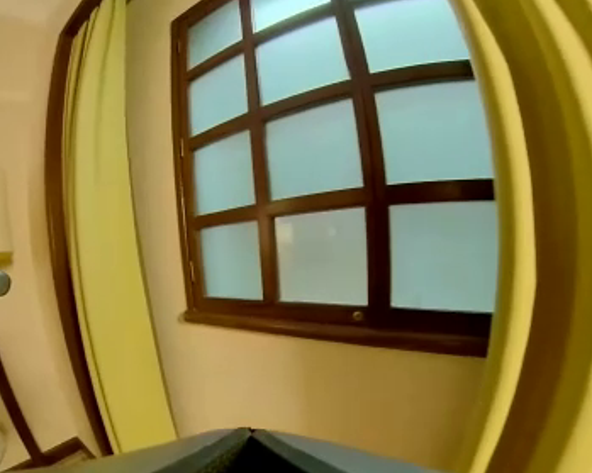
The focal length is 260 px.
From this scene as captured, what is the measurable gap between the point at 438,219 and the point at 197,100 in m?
0.77

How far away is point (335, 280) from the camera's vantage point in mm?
589

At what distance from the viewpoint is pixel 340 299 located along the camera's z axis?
1.912 feet

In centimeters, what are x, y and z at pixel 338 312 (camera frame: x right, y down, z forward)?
(10.1, 17.2, 57.2)

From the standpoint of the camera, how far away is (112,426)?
0.56 meters

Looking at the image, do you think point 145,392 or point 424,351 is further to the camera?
point 145,392

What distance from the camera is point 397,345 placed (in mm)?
480

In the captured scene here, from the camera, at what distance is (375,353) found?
0.52 meters

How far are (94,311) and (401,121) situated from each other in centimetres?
91.9

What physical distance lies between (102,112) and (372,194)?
843 millimetres

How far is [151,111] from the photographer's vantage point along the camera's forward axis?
85.3 centimetres

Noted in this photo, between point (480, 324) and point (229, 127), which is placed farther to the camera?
point (229, 127)

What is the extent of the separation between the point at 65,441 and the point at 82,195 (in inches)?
58.34

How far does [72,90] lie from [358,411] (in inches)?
53.44

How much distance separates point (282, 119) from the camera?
0.65 meters

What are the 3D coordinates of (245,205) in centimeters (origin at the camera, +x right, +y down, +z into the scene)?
(-13.6, -8.5, 69.3)

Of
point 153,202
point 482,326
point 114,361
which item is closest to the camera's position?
point 482,326

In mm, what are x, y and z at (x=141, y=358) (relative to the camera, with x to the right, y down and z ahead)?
(-520, 399, 697)

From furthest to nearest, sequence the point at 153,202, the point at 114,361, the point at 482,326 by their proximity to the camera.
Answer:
1. the point at 153,202
2. the point at 114,361
3. the point at 482,326

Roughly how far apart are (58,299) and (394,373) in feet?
3.53

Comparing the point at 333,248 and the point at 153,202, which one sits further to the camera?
the point at 153,202

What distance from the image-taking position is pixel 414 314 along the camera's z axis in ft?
1.66

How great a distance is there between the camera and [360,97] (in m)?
0.56
